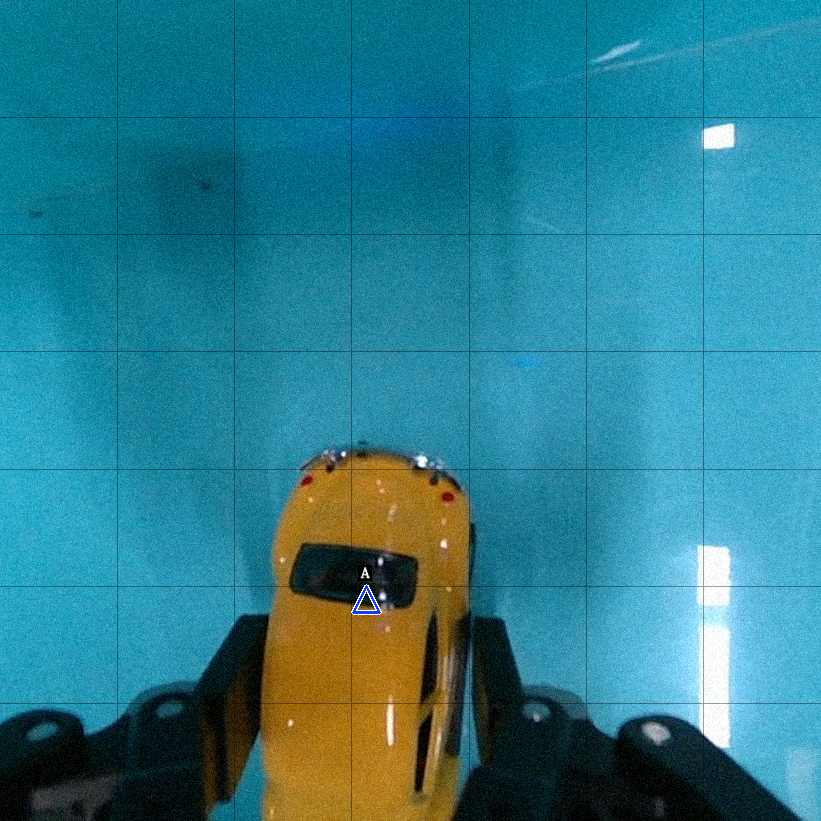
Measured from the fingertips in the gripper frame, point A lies 0.0 in to the left, 0.9 in up and 0.9 in back.
